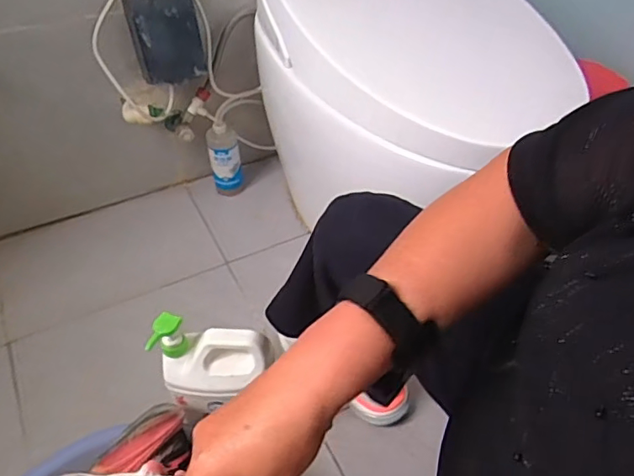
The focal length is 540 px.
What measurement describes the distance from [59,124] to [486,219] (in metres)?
0.970

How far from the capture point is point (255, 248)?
3.748 feet

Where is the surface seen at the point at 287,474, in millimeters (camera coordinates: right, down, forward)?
(-16, 139, 314)

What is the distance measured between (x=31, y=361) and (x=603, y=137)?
0.970 metres

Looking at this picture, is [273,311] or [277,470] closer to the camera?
[277,470]

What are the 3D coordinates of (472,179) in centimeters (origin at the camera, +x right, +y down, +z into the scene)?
(10.7, -4.0, 36.3)

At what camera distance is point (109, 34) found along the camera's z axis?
101.2cm

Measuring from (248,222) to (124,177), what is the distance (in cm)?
28.1

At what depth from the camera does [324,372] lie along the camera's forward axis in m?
0.314

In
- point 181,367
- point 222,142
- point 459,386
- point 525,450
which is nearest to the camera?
point 525,450

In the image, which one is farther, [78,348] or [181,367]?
[78,348]

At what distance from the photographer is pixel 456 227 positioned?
338 millimetres

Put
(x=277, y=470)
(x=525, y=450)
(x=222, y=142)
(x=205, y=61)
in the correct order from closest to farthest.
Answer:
(x=525, y=450) → (x=277, y=470) → (x=205, y=61) → (x=222, y=142)

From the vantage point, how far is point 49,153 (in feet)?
3.641

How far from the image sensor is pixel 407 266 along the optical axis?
13.15 inches

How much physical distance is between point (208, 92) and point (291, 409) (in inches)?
36.47

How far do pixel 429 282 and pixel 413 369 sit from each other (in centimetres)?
24.9

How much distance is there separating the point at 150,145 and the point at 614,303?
108.6 centimetres

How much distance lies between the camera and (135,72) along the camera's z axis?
3.505 ft

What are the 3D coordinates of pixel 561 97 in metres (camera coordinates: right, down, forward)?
(0.530, -0.305, 1.134)

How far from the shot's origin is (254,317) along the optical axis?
1.029 m

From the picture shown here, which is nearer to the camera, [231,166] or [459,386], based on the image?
[459,386]

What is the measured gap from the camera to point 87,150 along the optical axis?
1.140 meters
